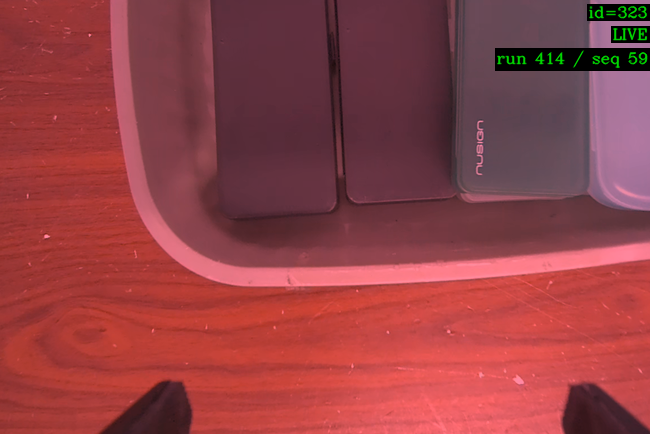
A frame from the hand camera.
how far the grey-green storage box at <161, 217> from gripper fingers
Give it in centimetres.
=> The straight-line distance between the gripper tips and the grey-green storage box at <161, 217> is 14.0 cm.
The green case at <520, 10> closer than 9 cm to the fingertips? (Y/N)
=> N.
